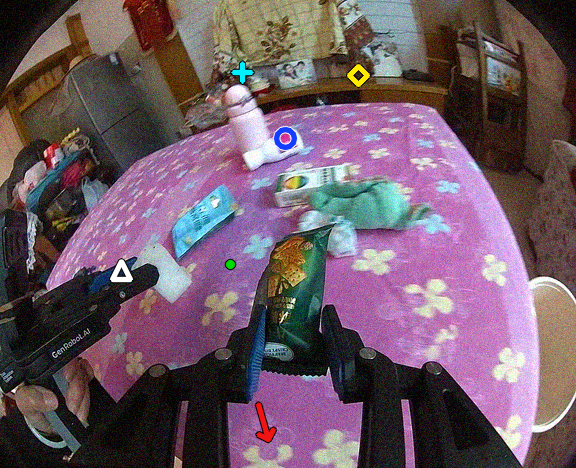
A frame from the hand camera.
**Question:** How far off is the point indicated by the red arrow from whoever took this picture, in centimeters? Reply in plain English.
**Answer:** That's 13.7 cm.

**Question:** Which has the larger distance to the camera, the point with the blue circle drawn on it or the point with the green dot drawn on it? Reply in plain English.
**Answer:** The point with the blue circle drawn on it is the farther one.

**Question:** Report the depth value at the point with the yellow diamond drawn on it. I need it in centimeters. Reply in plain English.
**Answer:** About 100.0 cm.

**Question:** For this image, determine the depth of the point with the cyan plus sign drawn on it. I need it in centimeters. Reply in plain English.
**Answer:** Depth: 110.6 cm.

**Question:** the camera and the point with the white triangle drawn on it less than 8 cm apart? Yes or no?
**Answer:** no

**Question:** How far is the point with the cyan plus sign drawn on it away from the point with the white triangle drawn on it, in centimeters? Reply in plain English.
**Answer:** Roughly 159.3 cm.

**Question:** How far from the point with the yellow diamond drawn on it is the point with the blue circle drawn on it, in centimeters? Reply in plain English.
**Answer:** Approximately 119.9 cm.

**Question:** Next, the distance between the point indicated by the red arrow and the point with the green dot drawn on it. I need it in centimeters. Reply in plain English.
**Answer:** Close to 20.2 cm.

